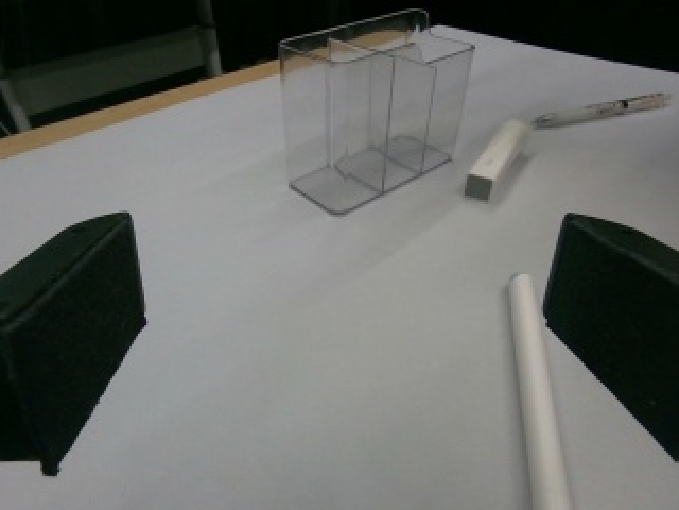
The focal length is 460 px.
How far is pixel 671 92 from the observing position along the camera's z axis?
486 mm

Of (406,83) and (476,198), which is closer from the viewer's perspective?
(406,83)

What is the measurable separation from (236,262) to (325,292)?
6.0cm

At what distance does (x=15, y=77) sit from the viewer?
4.938 ft

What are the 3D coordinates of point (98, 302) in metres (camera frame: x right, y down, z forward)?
(-0.040, 0.008, 0.074)

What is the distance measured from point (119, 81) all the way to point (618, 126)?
5.914ft

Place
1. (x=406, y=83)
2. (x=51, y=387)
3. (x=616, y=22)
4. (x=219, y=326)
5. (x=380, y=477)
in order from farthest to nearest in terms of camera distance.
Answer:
(x=616, y=22), (x=406, y=83), (x=219, y=326), (x=380, y=477), (x=51, y=387)

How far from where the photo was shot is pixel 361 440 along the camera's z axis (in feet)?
0.624

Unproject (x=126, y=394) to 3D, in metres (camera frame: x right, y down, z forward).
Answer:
(-0.098, 0.064, 0.205)

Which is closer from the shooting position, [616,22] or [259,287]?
[259,287]

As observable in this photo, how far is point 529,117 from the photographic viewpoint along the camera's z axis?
0.441m

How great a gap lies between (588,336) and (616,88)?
1.686 feet

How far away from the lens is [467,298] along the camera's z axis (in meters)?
0.255

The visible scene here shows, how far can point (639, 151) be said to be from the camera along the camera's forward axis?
1.269 ft

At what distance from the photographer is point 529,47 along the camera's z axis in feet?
2.016

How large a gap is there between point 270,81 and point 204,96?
0.079m

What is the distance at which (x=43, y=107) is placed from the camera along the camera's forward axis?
1.611 meters
